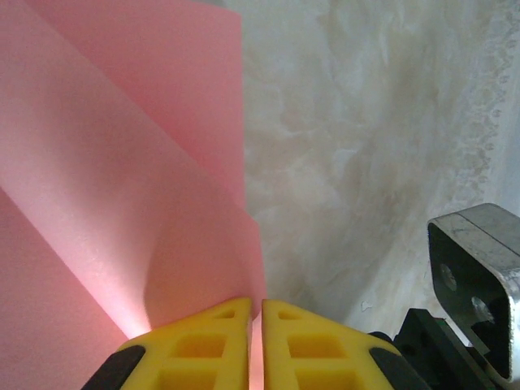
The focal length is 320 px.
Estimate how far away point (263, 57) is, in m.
0.107
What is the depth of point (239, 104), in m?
0.102
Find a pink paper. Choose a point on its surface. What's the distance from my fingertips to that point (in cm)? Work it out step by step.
Where the fingertips would meet: pixel (257, 314), depth ≈ 9.4 cm
Pink paper: pixel (158, 241), depth ≈ 8.2 cm
Ahead = object depth − fingertip depth = 8.2 − 9.4 = -1.2 cm
Right of the fingertips ≈ -2.6 cm
Down from the fingertips ≈ -2.3 cm
Total distance = √(ahead² + right² + down²) = √((-1.2)² + (-2.6)² + (-2.3)²) = 3.7 cm
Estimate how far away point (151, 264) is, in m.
0.081
